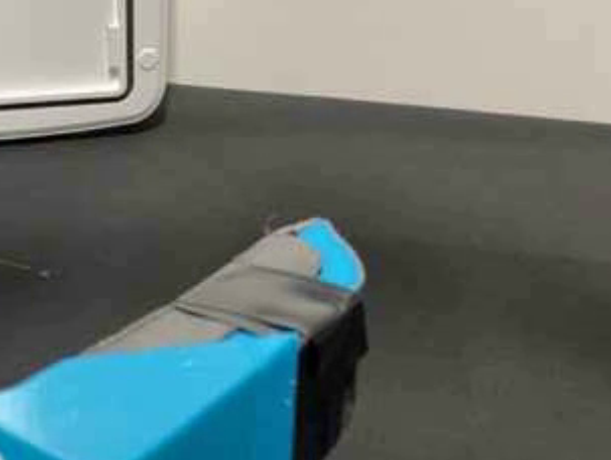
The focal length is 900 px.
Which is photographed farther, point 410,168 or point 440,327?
point 410,168

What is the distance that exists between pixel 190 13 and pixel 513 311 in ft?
1.37

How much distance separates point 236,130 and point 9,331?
0.32 metres

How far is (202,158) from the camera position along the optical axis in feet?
2.16

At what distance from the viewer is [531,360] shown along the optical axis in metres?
0.46

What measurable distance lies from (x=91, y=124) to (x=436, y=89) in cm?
30.5

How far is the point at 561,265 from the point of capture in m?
0.55

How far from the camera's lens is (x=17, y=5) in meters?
0.63

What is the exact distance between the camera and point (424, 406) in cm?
41.4

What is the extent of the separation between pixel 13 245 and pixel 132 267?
75 millimetres

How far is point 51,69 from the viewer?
0.66 m

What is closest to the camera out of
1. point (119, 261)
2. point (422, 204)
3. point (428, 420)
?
point (428, 420)

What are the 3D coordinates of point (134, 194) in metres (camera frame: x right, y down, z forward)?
(-0.114, -0.023, 0.590)

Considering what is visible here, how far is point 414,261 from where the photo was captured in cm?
53.9

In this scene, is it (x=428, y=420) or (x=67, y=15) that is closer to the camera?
(x=428, y=420)

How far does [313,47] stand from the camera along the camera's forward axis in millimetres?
785

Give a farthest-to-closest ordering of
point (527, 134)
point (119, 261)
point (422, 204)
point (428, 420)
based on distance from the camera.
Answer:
point (527, 134) → point (422, 204) → point (119, 261) → point (428, 420)

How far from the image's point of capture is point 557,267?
0.55 metres

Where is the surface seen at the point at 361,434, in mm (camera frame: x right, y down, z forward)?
(22, 85, 392)

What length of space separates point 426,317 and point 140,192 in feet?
0.71

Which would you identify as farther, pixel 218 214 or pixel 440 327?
pixel 218 214

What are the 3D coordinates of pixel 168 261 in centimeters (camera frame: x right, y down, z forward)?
(-7.8, 1.8, 51.0)

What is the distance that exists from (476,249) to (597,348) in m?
0.11
